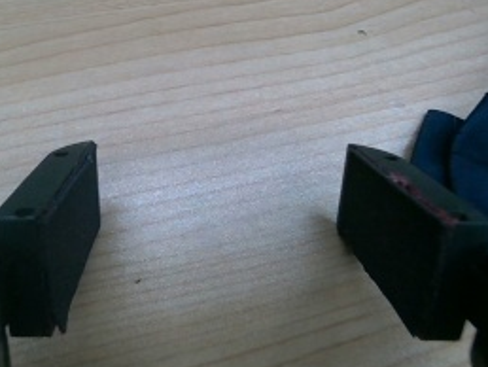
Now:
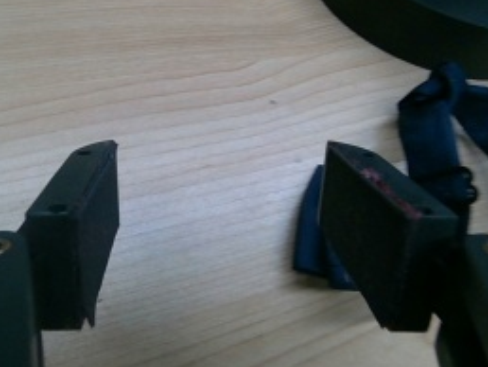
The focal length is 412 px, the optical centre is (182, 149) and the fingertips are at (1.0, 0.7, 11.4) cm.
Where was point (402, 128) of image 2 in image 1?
out of view
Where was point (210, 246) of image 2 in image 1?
[286, 214]
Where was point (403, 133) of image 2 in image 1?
out of view
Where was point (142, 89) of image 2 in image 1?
[193, 18]
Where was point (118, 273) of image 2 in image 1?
[162, 246]
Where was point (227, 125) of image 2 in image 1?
[303, 61]
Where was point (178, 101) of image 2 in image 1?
[239, 31]
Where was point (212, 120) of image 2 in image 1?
[283, 54]
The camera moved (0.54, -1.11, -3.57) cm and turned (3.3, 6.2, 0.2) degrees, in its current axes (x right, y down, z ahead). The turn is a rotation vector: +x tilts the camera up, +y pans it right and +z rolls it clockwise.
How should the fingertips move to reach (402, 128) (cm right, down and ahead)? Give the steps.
Same point in image 1: out of view, so can't triangulate
Depth ≈ 16.5 cm
Right of the camera = (x − centre x) × depth / focal length = (402 − 182) × 16.5 / 412 = 8.8 cm
Down from the camera = (y − centre y) × depth / focal length = (128 − 149) × 16.5 / 412 = -0.8 cm
From the fingertips = (right, down, depth) − fingertips = (8.8, -0.8, 16.5) − (1.0, 0.7, 11.4) = (7.8, -1.5, 5.1) cm
Between the fingers? no
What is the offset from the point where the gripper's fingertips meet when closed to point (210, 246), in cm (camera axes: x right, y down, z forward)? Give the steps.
Same point in image 1: (286, 214)
Lens distortion: small
Without the rotation = (286, 214) rotated by (-3.3, -6.2, -0.2) degrees = (241, 237)
Disparity in x = 241 − 210 = 31 px
Pixels from centre = 241 − 182 = 59 px
Depth = (focal length × move right − pixels from centre × move ahead) / disparity = (412 × 0.54 − 59 × (-3.57)) / 31 = (222.48 − (-210.63)) / 31 = 433.11 / 31 = 14.0 cm
Right of the camera = (x − centre x) × depth / focal length = (210 − 182) × 14.0 / 412 = 1.0 cm
Down from the camera = (y − centre y) × depth / focal length = (246 − 149) × 14.0 / 412 = 3.3 cm
From the fingertips = (right, down, depth) − fingertips = (1.0, 3.3, 14.0) − (1.0, 0.7, 11.4) = (0.0, 2.6, 2.6) cm
Between the fingers? no
